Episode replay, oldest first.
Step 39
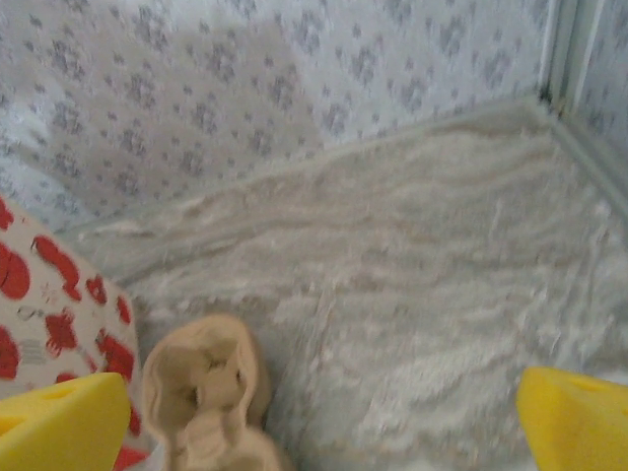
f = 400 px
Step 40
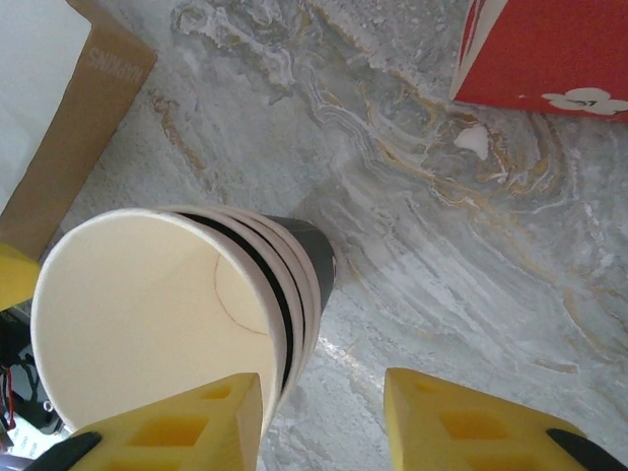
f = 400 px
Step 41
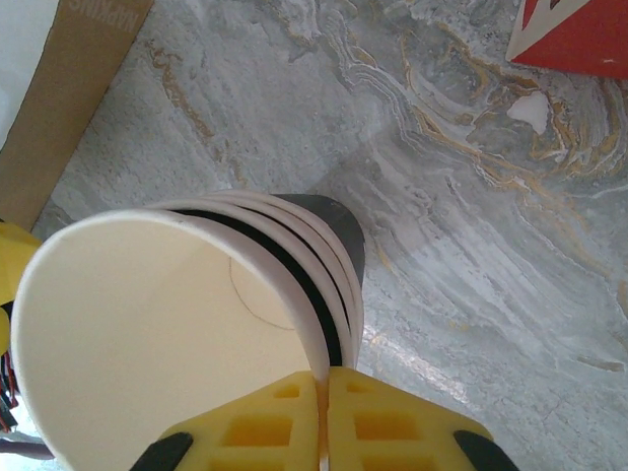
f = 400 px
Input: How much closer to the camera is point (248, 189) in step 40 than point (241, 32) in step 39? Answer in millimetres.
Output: 199
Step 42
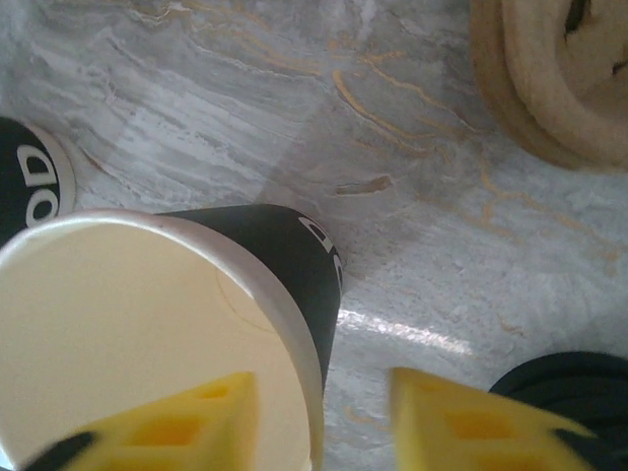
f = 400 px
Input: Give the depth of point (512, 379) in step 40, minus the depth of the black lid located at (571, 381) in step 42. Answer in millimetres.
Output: 95
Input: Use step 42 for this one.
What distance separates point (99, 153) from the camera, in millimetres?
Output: 202
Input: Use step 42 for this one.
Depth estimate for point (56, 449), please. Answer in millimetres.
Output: 60
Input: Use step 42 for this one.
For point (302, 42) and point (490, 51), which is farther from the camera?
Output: point (302, 42)
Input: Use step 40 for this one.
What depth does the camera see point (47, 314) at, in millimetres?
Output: 133
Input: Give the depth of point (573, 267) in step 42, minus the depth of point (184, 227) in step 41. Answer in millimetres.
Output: 77
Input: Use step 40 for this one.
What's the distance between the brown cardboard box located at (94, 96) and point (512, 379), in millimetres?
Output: 328
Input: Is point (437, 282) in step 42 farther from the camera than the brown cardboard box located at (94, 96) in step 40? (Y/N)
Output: N
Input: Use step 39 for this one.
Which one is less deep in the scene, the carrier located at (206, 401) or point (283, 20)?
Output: carrier located at (206, 401)
